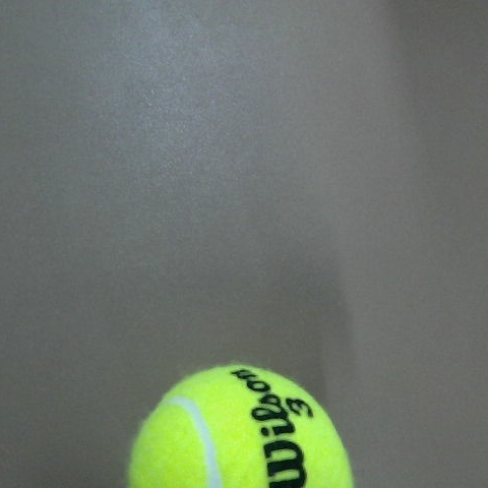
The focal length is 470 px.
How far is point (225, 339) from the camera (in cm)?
19.2
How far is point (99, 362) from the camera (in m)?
0.186
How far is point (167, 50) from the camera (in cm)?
20.7
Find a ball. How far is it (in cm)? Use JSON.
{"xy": [236, 426], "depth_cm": 12.8}
